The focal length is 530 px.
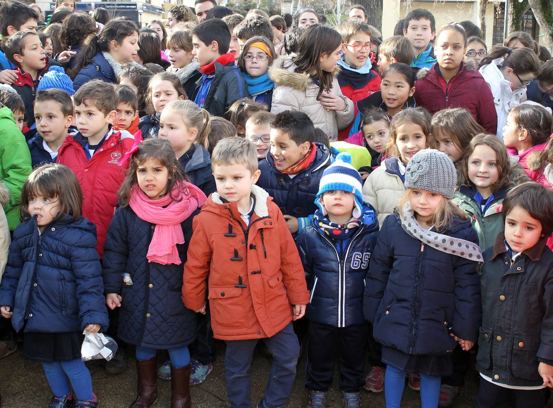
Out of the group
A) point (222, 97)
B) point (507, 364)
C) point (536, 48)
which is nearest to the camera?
point (507, 364)

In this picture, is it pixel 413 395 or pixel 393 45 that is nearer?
pixel 413 395

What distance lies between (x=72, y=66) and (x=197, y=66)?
1.63 meters

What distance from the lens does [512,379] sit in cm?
299

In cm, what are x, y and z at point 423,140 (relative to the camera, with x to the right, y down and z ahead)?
(112, -49, 404)

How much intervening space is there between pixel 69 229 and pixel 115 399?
1262 millimetres

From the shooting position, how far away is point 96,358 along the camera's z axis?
3.67 metres

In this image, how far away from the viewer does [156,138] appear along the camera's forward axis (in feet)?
12.1

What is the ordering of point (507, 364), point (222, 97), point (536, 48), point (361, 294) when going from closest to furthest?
1. point (507, 364)
2. point (361, 294)
3. point (222, 97)
4. point (536, 48)

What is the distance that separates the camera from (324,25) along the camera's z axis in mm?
4883

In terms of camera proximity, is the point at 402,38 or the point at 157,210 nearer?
the point at 157,210

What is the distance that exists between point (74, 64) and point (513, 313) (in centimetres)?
540

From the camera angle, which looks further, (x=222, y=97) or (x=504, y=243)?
(x=222, y=97)

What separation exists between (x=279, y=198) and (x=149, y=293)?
1174 mm

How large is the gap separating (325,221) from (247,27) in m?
3.49

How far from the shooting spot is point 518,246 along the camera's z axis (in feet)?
9.79

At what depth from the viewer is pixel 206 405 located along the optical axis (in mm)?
3660

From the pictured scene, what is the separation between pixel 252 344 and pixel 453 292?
129 cm

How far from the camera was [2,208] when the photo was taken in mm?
3535

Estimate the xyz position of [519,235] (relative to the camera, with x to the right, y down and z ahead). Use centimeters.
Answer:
(137, 17, 297)

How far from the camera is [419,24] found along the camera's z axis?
6680mm

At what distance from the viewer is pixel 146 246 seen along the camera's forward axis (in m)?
3.45

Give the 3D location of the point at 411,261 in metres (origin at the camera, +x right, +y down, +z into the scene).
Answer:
(0.82, 0.35, 3.21)
